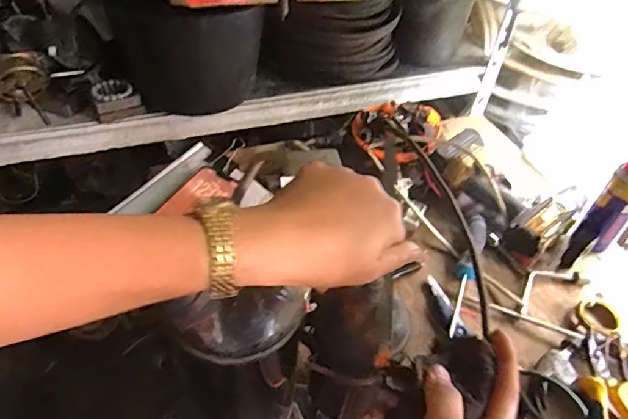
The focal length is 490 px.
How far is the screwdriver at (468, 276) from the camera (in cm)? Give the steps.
Opposite edges: (479, 213), (451, 336)
Real span across the view ~ 17.7 cm
Span in pixels = sqrt((479 - 451)**2 + (336 - 213)**2) = 126 px
Depth = focal length * real span / span in pixels = 490 * 17.7 / 126 = 68.8 cm
